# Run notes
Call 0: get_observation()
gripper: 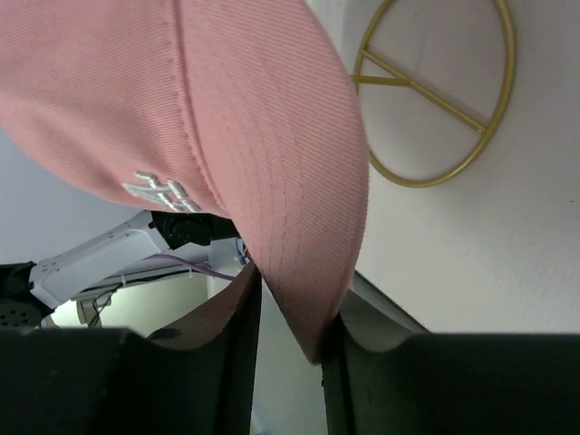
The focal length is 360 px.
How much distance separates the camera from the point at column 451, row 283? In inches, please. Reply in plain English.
Estimated at 9.9 inches.
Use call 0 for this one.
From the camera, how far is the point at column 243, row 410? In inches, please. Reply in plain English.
I'd estimate 3.5 inches.
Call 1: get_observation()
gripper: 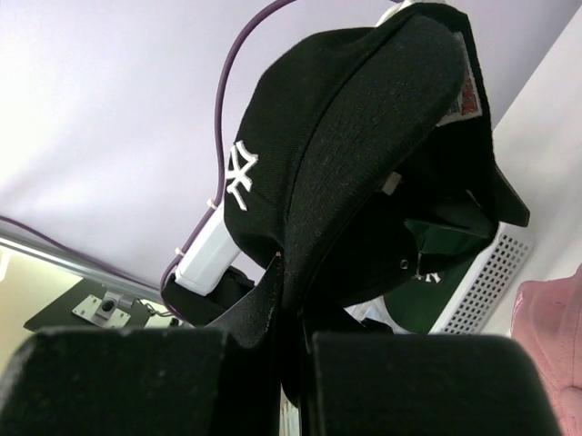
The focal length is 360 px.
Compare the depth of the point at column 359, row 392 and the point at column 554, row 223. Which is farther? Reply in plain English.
The point at column 554, row 223 is more distant.
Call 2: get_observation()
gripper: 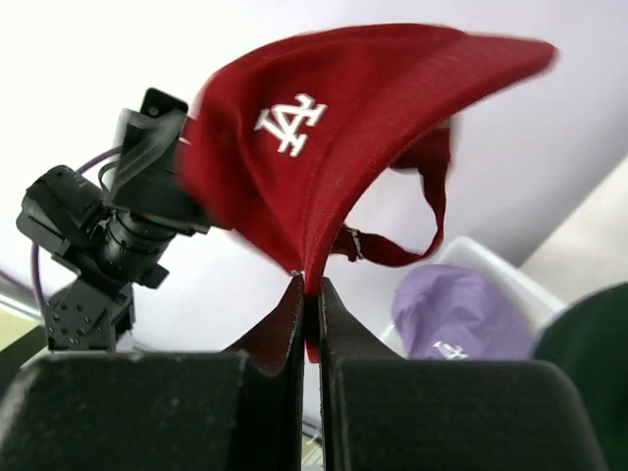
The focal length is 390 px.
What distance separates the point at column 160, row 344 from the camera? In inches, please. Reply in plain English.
About 30.3 inches.
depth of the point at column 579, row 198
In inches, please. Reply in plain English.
The depth is 24.3 inches.
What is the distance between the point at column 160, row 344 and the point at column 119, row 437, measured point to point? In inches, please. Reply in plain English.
About 32.4 inches.
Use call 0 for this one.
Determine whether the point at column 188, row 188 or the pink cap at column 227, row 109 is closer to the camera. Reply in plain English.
the pink cap at column 227, row 109
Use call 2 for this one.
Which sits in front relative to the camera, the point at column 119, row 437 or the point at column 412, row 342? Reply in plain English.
The point at column 119, row 437.
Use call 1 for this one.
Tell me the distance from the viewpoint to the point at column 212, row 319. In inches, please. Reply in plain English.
19.0 inches, roughly.
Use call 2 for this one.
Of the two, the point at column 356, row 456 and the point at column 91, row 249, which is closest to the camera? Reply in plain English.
The point at column 356, row 456 is nearer the lens.
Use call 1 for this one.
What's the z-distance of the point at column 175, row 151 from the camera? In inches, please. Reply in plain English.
Somewhere near 29.5 inches.
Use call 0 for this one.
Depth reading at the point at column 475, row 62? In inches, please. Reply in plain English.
I'd say 8.4 inches.
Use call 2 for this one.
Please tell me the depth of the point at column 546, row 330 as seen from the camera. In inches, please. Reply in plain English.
The point at column 546, row 330 sits about 9.2 inches away.
